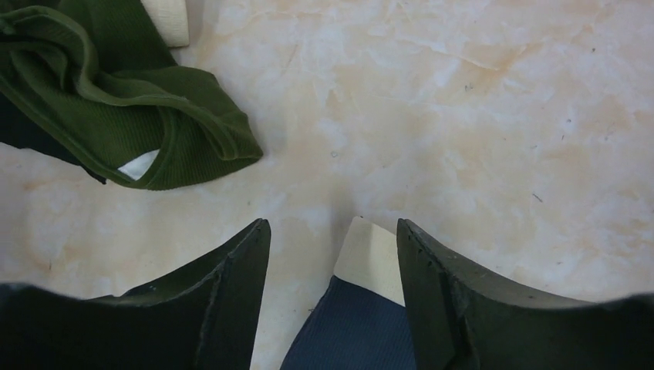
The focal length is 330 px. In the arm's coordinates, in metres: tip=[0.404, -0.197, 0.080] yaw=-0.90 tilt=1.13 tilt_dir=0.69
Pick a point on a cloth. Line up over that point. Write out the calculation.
Cloth: at (94, 79)
Going straight down, the gripper lands at: (337, 241)
Offset right in the picture: about -0.116 m
Offset up in the picture: about 0.073 m
Picture right, in the arm's axes = (cos(yaw), sin(yaw)) = (cos(-0.90), sin(-0.90)) = (0.622, -0.783)
Picture up, in the arm's axes = (-sin(yaw), cos(yaw)) = (0.783, 0.622)
Move = offset right * picture right + offset up * picture up = -0.116 * (0.622, -0.783) + 0.073 * (0.783, 0.622) = (-0.015, 0.136) m
Target = tip + move = (0.404, -0.197) + (-0.015, 0.136) = (0.389, -0.061) m
Distance to move = sqrt((-0.015)^2 + 0.136^2) = 0.137 m
Lined up before moving (within 0.02 m)? 0.137 >= 0.02, so no
